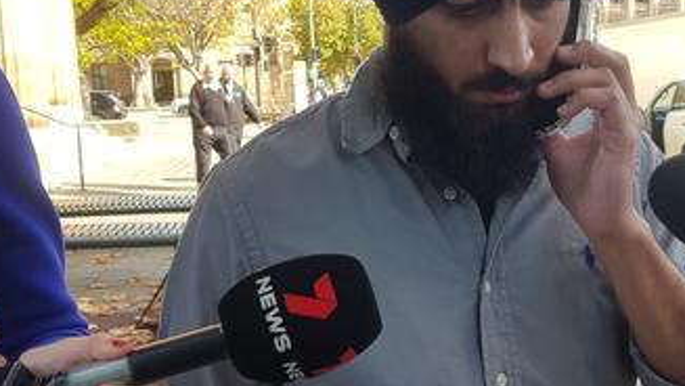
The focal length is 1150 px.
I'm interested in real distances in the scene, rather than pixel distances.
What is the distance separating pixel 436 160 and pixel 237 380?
0.40m

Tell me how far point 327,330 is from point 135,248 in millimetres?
10899

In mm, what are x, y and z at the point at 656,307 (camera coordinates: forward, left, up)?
(1402, -390, -142)

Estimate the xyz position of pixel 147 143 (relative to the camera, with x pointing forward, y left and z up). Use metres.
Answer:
(26.90, 4.40, 1.11)

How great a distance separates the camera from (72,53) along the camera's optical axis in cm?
1887

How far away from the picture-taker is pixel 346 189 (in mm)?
1561

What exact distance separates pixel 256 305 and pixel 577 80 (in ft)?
1.54

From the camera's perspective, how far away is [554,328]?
1511mm

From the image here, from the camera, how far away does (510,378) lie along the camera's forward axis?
1.47 m

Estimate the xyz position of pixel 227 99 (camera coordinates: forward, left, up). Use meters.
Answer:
(17.58, 1.71, 1.39)

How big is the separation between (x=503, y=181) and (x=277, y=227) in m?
0.31

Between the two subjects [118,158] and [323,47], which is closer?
[118,158]

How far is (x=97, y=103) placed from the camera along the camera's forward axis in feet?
210

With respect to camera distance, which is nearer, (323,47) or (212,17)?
(212,17)

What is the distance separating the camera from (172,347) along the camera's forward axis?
4.10ft

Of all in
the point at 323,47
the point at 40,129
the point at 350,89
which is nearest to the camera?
the point at 350,89

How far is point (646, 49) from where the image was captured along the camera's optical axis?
1057 inches

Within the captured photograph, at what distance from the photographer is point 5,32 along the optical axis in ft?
52.3

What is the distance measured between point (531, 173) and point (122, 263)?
10.2 meters

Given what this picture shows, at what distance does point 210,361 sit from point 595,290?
57 cm

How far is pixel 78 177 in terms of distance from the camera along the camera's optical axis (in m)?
19.1

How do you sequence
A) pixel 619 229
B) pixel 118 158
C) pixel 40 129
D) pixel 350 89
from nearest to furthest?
pixel 619 229, pixel 350 89, pixel 40 129, pixel 118 158

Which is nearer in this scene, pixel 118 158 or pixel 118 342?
pixel 118 342
